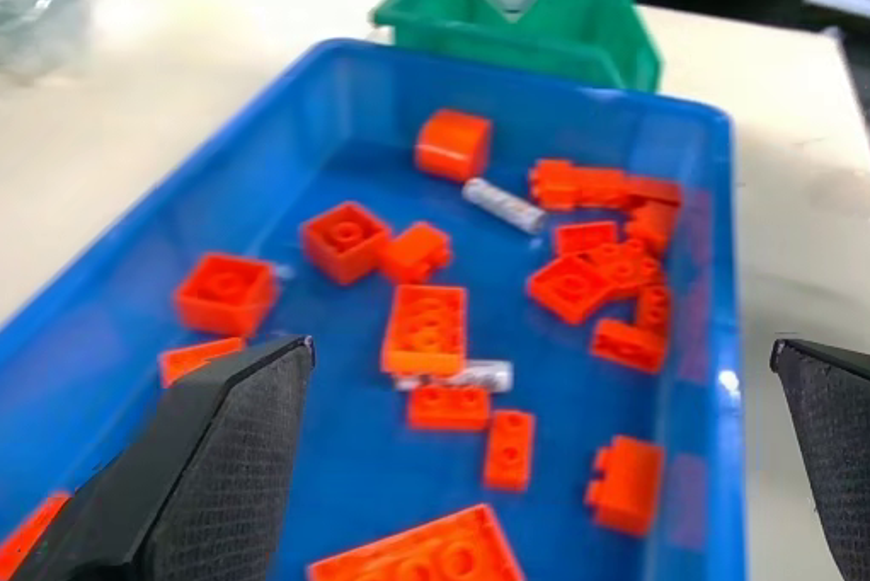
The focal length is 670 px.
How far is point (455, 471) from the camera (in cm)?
24.9
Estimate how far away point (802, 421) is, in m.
0.092
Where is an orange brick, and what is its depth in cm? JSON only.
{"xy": [622, 498], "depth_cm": 22.9}
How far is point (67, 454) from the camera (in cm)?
23.3
